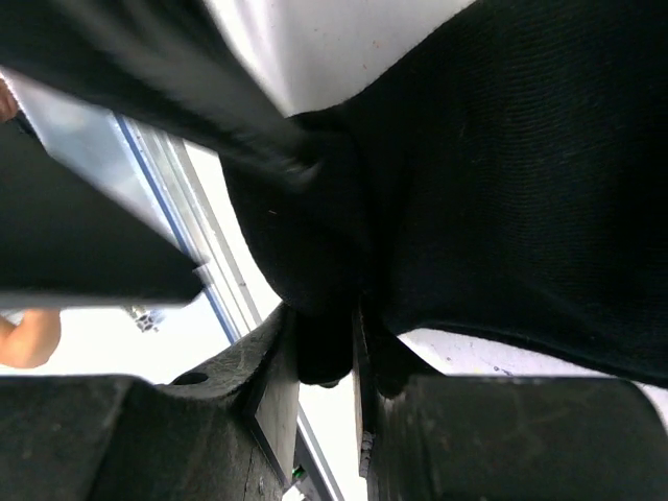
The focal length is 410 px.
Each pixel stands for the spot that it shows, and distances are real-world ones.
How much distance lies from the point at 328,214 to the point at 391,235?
0.068 ft

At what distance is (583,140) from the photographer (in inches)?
2.81

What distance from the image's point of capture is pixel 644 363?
0.270ft

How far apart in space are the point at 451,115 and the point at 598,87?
0.03 metres

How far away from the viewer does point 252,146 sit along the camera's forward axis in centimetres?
7.2

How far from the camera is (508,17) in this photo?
0.228 feet

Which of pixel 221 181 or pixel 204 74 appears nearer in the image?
pixel 204 74

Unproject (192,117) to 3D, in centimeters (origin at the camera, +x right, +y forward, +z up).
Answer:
(-2.3, 6.3, 2.0)

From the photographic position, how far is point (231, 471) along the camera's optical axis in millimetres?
67

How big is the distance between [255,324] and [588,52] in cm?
26.9

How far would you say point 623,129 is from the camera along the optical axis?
0.218 ft

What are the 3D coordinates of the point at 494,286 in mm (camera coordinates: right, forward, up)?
(39, 105, -10)

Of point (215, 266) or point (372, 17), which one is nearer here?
point (372, 17)

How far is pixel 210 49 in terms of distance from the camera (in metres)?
0.08

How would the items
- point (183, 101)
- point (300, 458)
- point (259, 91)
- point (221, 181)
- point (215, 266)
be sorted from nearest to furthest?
1. point (183, 101)
2. point (259, 91)
3. point (221, 181)
4. point (215, 266)
5. point (300, 458)

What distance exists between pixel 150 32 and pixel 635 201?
8.5 cm

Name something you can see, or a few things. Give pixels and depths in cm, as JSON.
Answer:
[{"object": "black sock", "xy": [501, 188], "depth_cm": 9.1}]

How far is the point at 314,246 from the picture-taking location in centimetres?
12.9
